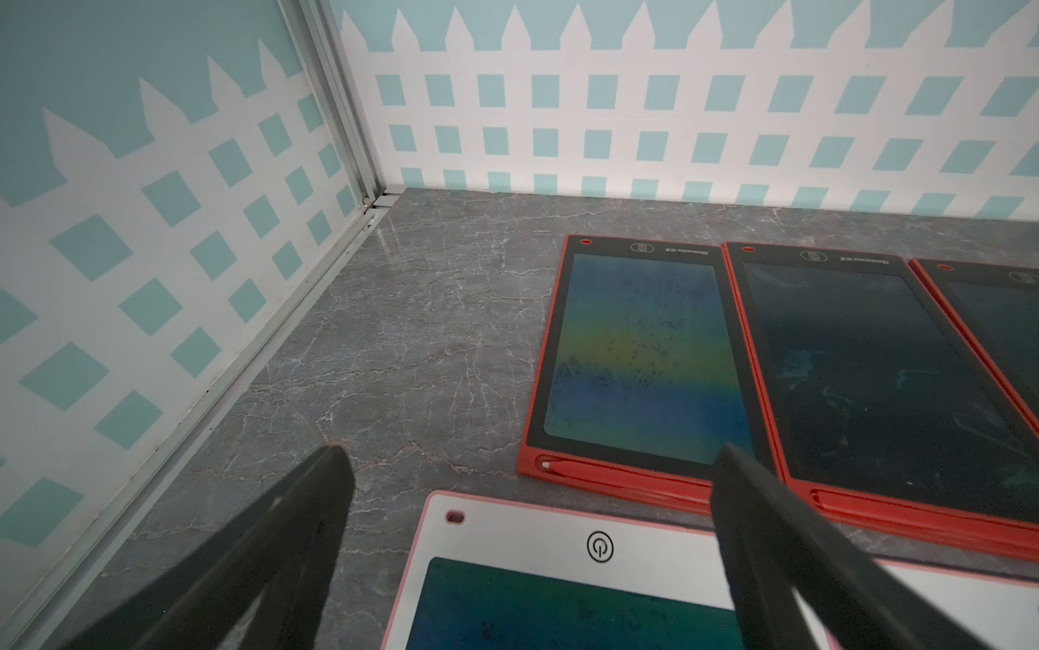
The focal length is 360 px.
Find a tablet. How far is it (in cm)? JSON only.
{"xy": [644, 396], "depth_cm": 25.5}
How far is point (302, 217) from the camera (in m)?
0.403
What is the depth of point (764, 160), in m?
0.382
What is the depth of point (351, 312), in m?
0.353
